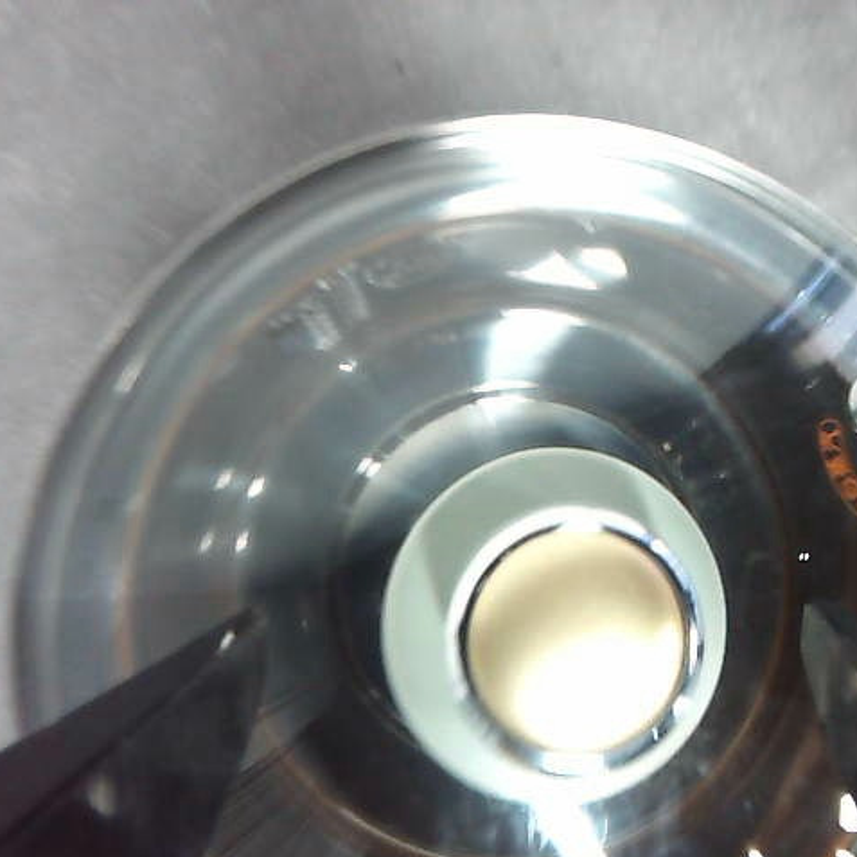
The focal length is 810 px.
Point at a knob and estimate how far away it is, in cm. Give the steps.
Position in the image: (557, 622)
Endpoints: (481, 705), (671, 578)
Size in pixels = √((671 − 481)² + (705 − 578)²) = 229 px
Physical size ≈ 4.0 cm
Depth = focal length × physical size ÷ size in pixels = 810 × 4.0 ÷ 229 = 14.1 cm
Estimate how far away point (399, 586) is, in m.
0.165
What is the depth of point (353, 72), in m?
0.354
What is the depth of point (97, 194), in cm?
33.7
